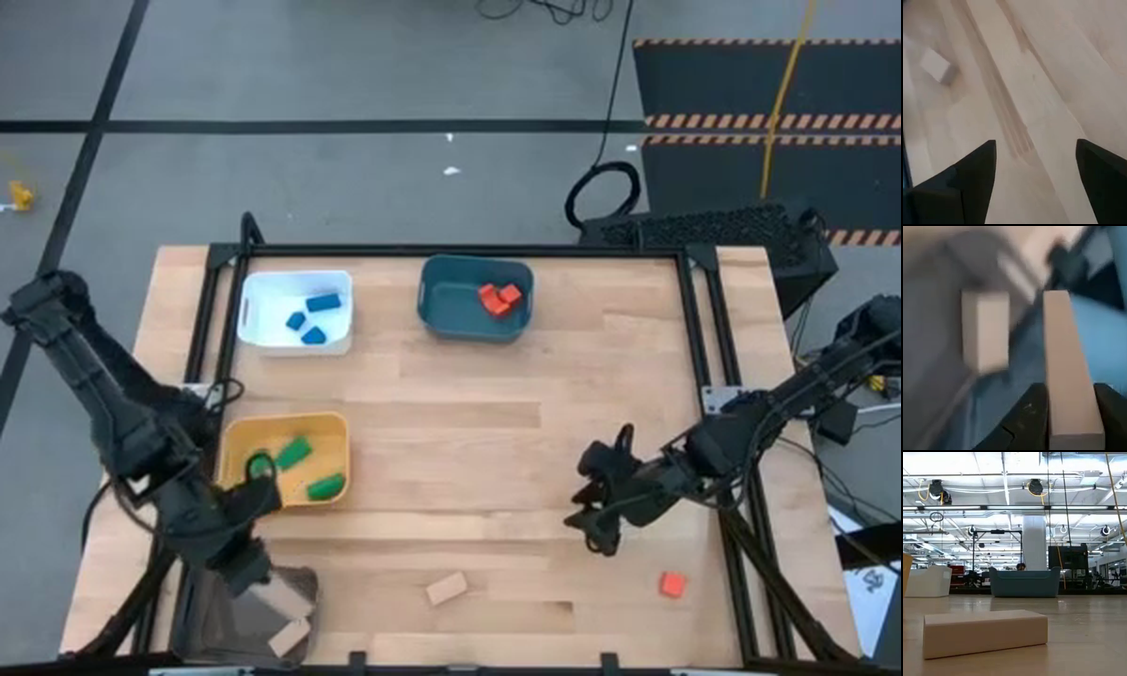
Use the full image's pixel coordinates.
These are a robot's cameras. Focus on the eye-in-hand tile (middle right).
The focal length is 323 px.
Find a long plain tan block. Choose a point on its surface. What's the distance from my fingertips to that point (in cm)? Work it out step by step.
Where the fingertips would meet: pixel (1066, 400), depth ≈ 11.0 cm
Long plain tan block: pixel (1062, 351), depth ≈ 11.8 cm
Ahead = object depth - fingertip depth = 11.8 - 11.0 = 0.8 cm
Right of the fingertips ≈ -0.1 cm
Down from the fingertips ≈ -1.6 cm
Distance = √(ahead² + right² + down²) = √(0.8² + (-0.1)² + (-1.6)²) = 1.8 cm
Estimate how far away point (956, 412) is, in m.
0.291
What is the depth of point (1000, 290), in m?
0.289
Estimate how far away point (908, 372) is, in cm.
26.2
